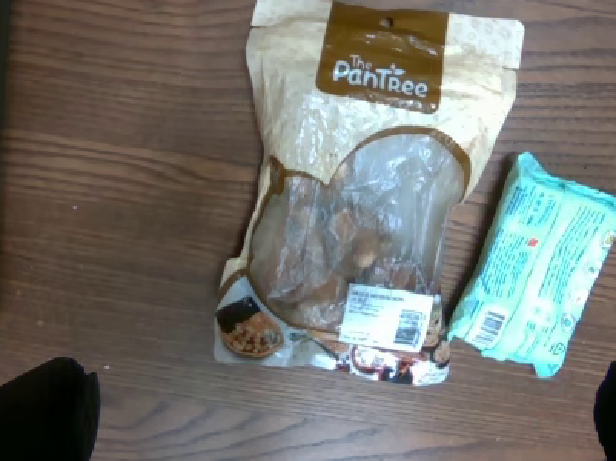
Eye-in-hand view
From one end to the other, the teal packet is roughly 4.7 in.
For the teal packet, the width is 2.8 in.
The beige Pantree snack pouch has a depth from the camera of 11.0 in.
